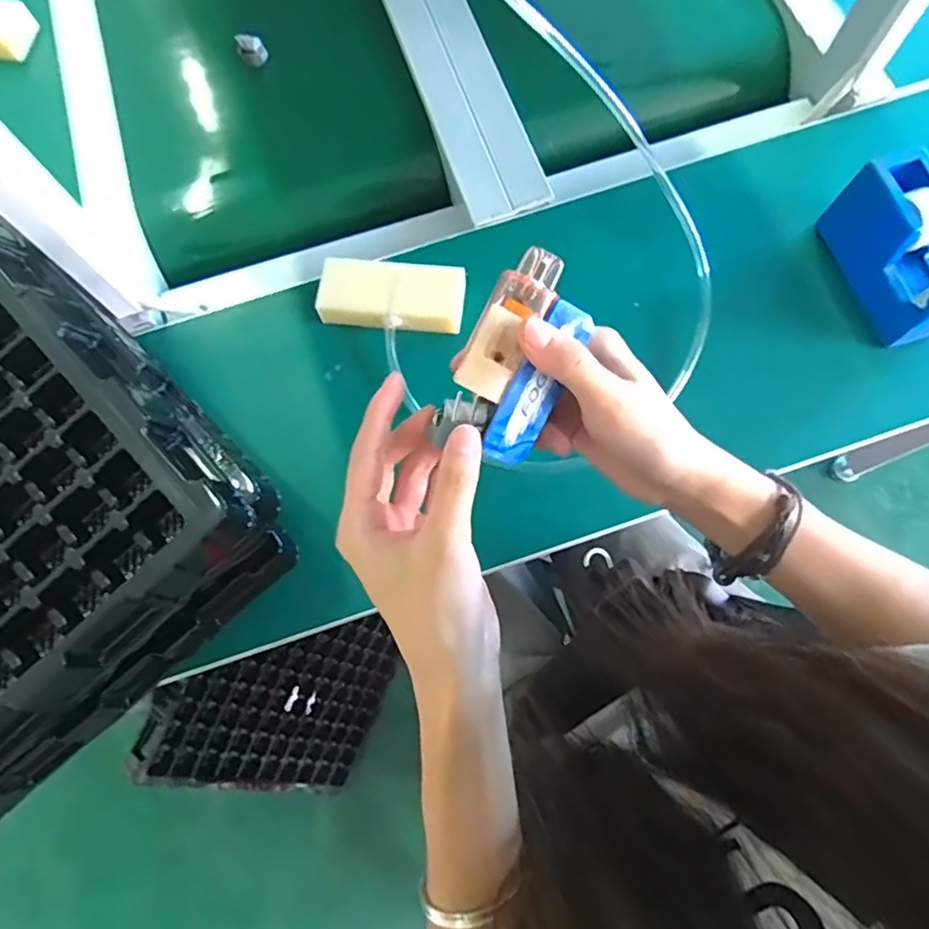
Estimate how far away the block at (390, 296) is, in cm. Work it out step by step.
Endpoints: (317, 290), (464, 301)
Actual size ≈ 12.6 cm
Size in pixels = √((464 − 317)² + (301 − 290)²) = 147 px
Focal length ≈ 590 px
Distance from the camera = focal length × actual size ÷ size in pixels = 590 × 12.6 ÷ 147 = 50.6 cm
